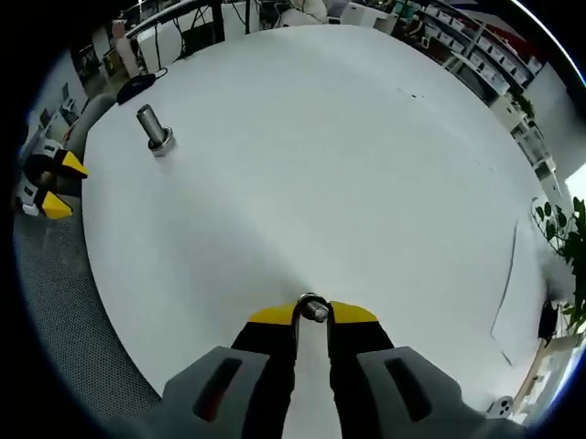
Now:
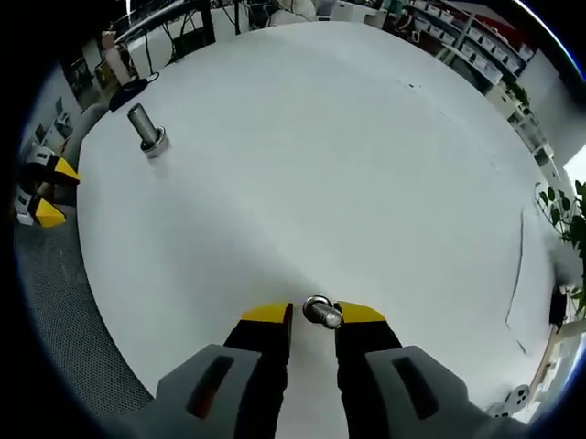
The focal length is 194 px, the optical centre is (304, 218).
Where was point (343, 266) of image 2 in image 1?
[338, 269]
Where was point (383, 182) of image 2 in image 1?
[380, 190]
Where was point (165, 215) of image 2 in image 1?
[171, 213]
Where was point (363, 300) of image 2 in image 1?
[355, 301]
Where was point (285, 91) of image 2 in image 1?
[290, 95]
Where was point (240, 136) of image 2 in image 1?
[245, 140]
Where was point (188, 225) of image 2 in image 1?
[193, 224]
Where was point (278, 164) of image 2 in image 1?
[281, 169]
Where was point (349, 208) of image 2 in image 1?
[346, 214]
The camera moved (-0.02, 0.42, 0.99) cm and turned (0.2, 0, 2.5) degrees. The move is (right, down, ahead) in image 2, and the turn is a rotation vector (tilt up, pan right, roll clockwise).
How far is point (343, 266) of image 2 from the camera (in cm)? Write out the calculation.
Match in image 1: (338, 269)
Lens distortion: small
Corrected for the turn = (338, 269) rotated by (-0.2, 0, -2.5) degrees = (340, 268)
Disparity in x = 340 - 343 = -3 px, too small to triangulate
Depth ~ 14.4 cm
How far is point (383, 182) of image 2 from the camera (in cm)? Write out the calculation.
Match in image 1: (380, 190)
Lens distortion: small
Corrected for the turn = (380, 190) rotated by (-0.2, 0, -2.5) degrees = (379, 187)
Disparity in y = 187 - 182 = 5 px, too small to triangulate
Depth ~ 17.5 cm
